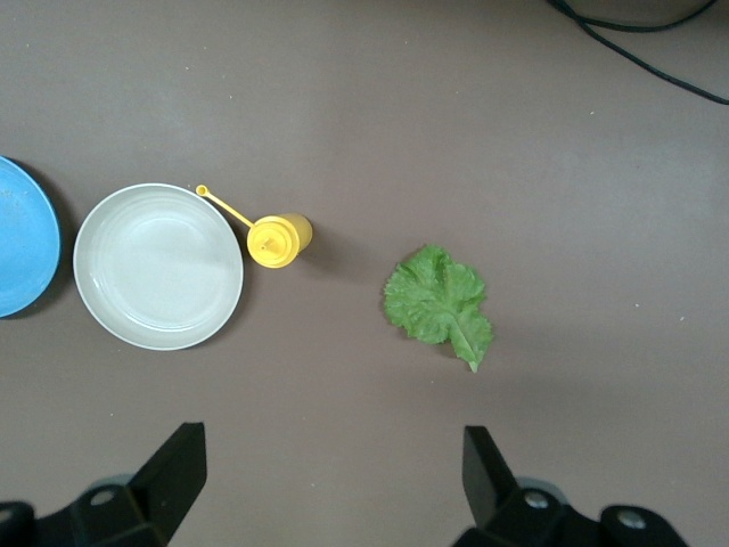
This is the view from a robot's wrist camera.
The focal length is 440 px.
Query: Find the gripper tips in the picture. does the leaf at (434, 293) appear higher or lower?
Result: higher
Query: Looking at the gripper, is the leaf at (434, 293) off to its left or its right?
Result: right
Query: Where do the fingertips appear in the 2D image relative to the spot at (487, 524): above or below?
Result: above
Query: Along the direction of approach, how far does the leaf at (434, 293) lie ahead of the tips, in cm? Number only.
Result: 38
